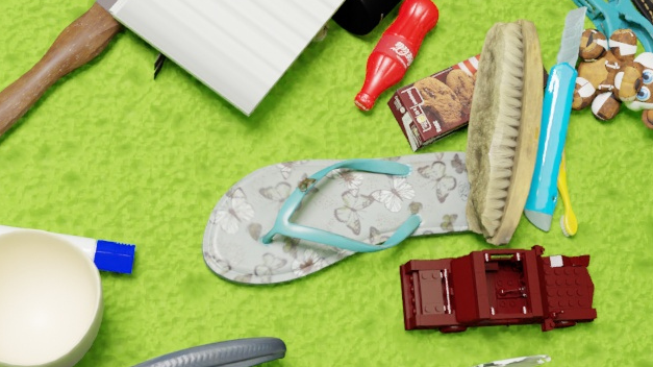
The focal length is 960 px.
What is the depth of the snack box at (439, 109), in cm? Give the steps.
Edge pixels: (388, 104), (480, 57)
Physical size across the view ≈ 9.3 cm
Apparent size = √((480 - 388)² + (104 - 57)²) = 103 px
Distance = focal length × physical size / apparent size = 960 × 9.3 / 103 = 86.7 cm
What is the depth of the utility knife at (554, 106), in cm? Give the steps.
Edge pixels: (575, 8), (537, 227)
Physical size across the view ≈ 19.9 cm
Apparent size = √((575 - 537)² + (227 - 8)²) = 222 px
Distance = focal length × physical size / apparent size = 960 × 19.9 / 222 = 86.1 cm
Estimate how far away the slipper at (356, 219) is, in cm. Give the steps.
Edge pixels: (204, 231), (469, 194)
Physical size across the view ≈ 22.3 cm
Apparent size = √((469 - 204)² + (231 - 194)²) = 268 px
Distance = focal length × physical size / apparent size = 960 × 22.3 / 268 = 79.9 cm
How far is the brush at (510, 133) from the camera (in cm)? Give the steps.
Edge pixels: (514, 21), (493, 244)
Physical size across the view ≈ 19.0 cm
Apparent size = √((514 - 493)² + (244 - 21)²) = 224 px
Distance = focal length × physical size / apparent size = 960 × 19.0 / 224 = 81.4 cm
